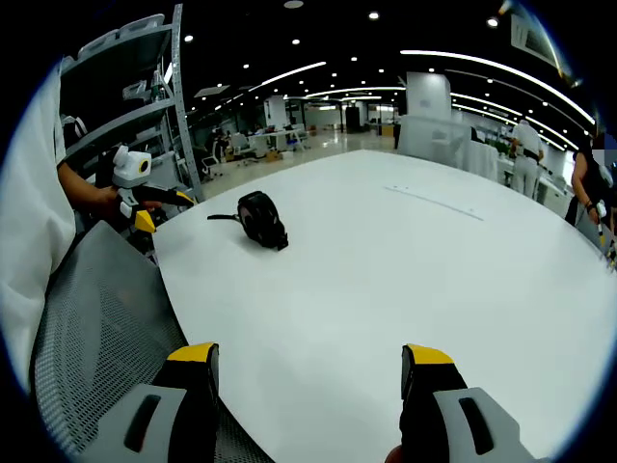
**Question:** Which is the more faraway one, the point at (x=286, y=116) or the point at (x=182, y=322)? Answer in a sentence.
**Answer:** Looking at the point at (x=286, y=116) and the point at (x=182, y=322), the one further back is the point at (x=286, y=116).

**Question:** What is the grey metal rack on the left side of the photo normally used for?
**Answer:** Storing things on shelves

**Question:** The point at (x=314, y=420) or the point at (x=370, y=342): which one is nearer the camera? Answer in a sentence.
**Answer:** Looking at the point at (x=314, y=420) and the point at (x=370, y=342), what sits nearer the lens is the point at (x=314, y=420).

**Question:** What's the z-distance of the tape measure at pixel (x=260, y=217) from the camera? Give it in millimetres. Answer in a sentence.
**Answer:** The z-distance from the camera to the tape measure at pixel (x=260, y=217) is 321 mm.

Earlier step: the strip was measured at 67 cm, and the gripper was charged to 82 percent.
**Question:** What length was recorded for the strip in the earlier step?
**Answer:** 67 cm

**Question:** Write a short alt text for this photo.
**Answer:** A wide-angle gripper view of a black object on a white table in a large office with a dark ceiling.

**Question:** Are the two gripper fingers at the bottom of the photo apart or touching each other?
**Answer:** Apart

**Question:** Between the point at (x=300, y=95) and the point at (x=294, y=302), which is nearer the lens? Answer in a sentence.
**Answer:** Comparing the point at (x=294, y=302) with the point at (x=300, y=95), the nearer to the camera is the point at (x=294, y=302).

